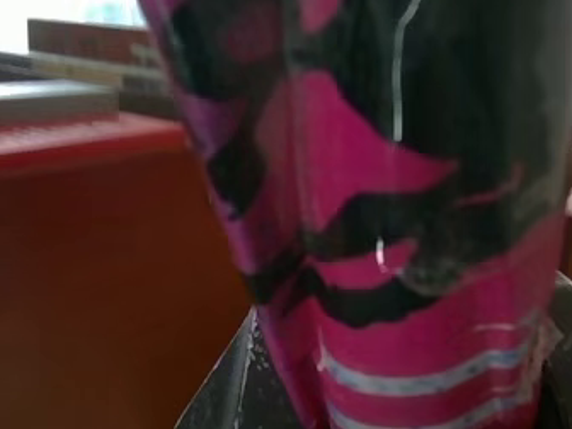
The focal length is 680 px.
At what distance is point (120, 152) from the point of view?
226 mm

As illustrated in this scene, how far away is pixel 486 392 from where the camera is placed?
2.11 inches

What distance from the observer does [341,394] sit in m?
0.06

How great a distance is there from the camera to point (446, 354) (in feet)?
0.17

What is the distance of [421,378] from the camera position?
52 mm

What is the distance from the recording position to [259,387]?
66mm
